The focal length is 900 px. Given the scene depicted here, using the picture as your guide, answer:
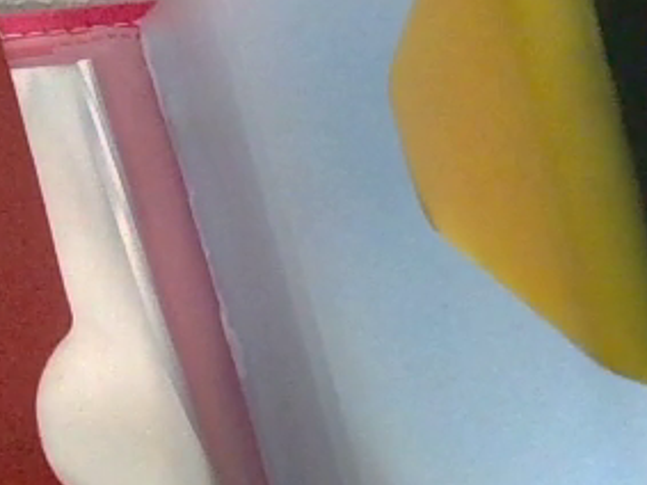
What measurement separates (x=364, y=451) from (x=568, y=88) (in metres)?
0.062

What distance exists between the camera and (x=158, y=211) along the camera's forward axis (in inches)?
4.49

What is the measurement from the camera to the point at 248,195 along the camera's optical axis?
0.111 metres

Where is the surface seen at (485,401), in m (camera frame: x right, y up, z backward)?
(0.019, -0.019, -0.113)

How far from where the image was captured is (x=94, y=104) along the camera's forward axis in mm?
115

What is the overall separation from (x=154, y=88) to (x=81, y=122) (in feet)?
0.036

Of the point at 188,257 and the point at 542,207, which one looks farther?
the point at 188,257

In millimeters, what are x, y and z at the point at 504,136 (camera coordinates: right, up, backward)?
(12, 7, -62)

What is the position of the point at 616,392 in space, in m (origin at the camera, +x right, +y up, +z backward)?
(0.036, -0.019, -0.119)

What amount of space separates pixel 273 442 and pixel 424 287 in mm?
27

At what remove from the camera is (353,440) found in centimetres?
10.6

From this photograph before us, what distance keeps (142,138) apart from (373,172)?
0.098 ft

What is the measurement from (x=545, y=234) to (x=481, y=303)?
0.058 m

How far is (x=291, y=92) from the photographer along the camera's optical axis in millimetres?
114

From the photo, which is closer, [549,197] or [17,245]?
[549,197]

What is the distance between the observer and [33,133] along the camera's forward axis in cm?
11.1

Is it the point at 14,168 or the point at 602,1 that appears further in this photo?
the point at 14,168

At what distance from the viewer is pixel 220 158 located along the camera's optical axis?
0.113m

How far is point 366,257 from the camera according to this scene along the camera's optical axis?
0.112 meters

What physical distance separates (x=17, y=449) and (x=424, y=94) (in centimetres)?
6.0

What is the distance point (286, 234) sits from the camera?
11.0cm
